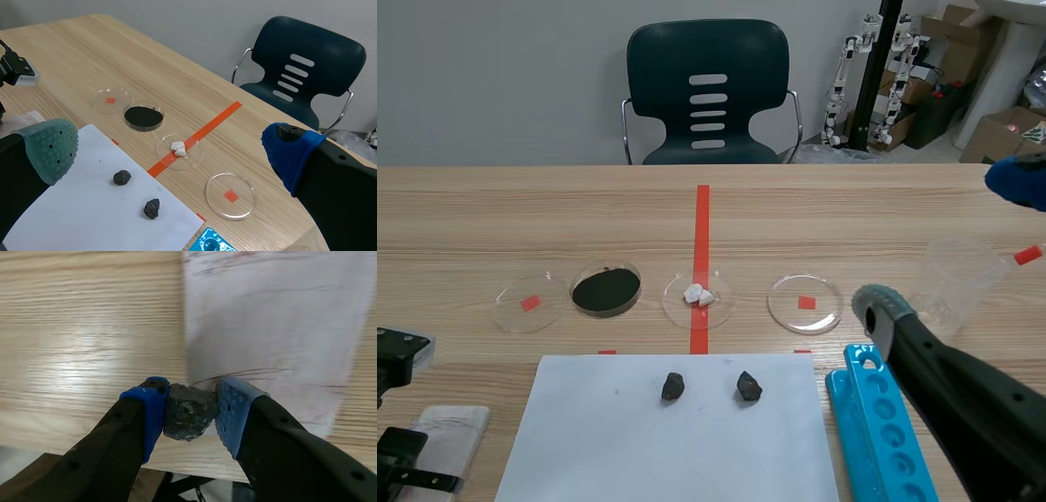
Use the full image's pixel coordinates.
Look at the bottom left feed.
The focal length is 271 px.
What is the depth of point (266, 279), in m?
0.09
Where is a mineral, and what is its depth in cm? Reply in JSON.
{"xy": [188, 411], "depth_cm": 12.7}
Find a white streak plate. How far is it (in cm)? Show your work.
Location: (269, 304)
Edge pixels: (185, 326), (362, 326)
Span in pixels = 362 - 185 = 177 px
Actual span ≈ 6.1 cm
Depth = focal length * actual span / span in pixels = 271 * 6.1 / 177 = 9.3 cm
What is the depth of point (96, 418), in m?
0.16
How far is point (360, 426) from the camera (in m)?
0.12
